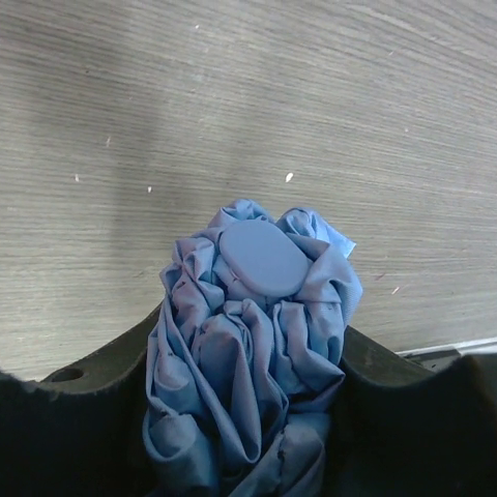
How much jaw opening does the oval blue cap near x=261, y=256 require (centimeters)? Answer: 2.2 centimeters
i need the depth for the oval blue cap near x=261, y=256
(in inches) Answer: 3.6 inches
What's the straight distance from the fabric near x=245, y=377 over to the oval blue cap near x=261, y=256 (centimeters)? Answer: 2.7 centimeters
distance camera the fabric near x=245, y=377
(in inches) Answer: 3.1 inches
